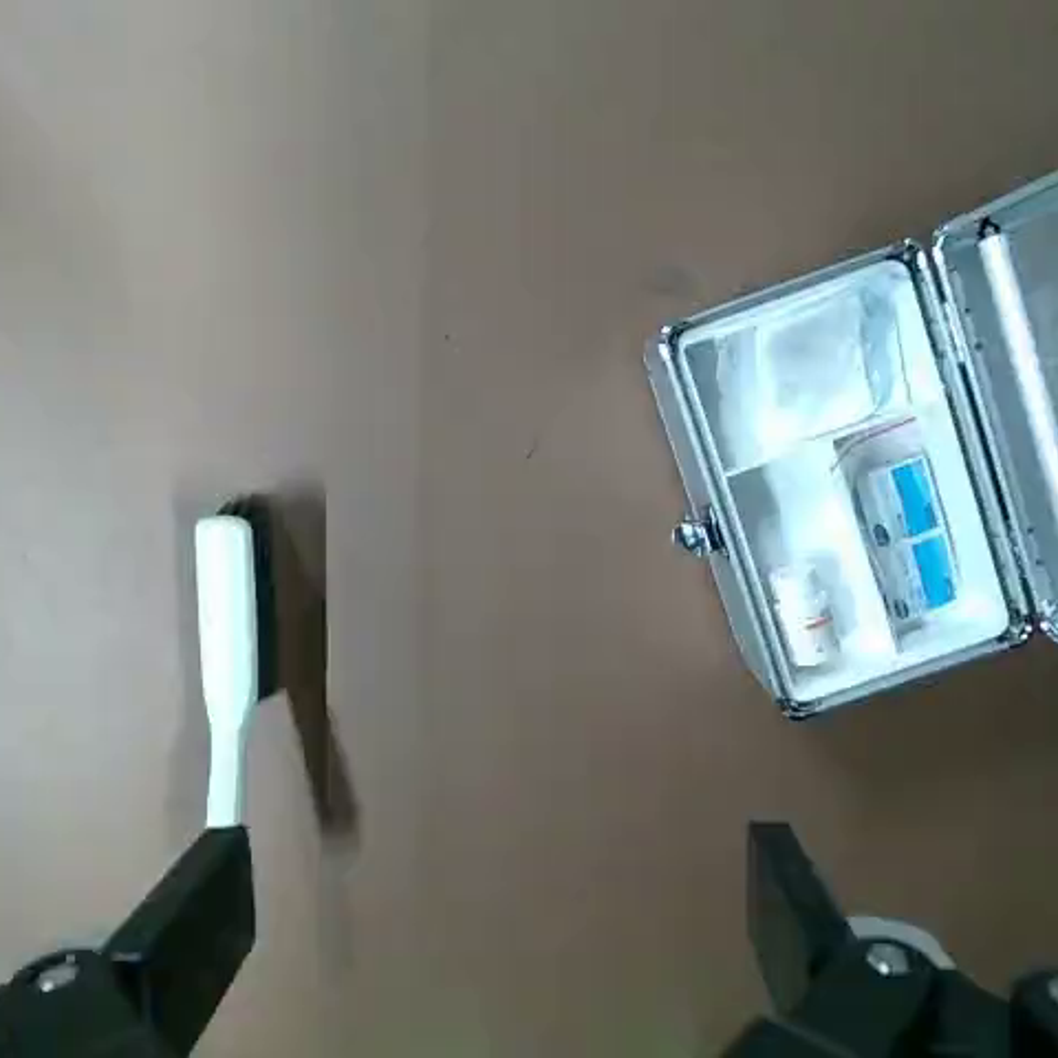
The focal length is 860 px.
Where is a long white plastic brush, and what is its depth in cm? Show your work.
Position in the image: (225, 552)
Edge pixels: (202, 671), (259, 669)
Apparent size = √((259 − 202)² + (671 − 669)²) = 57 px
Actual size ≈ 4.2 cm
Depth = focal length × actual size / apparent size = 860 × 4.2 / 57 = 63.4 cm
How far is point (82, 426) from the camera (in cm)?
61.1
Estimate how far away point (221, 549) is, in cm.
57.9
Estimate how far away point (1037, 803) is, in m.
0.645
